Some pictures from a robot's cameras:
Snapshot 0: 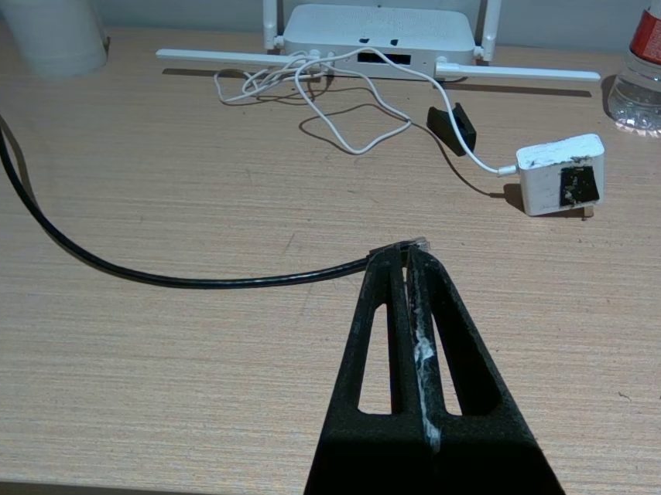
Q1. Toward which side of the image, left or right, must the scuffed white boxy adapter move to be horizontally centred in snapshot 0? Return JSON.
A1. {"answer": "left"}

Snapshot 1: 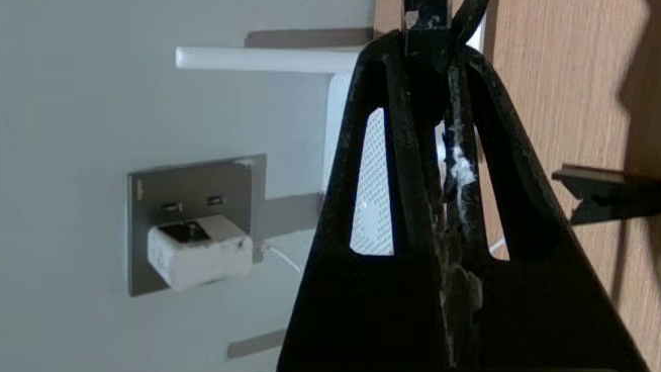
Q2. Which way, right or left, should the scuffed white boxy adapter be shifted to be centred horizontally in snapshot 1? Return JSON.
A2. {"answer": "right"}

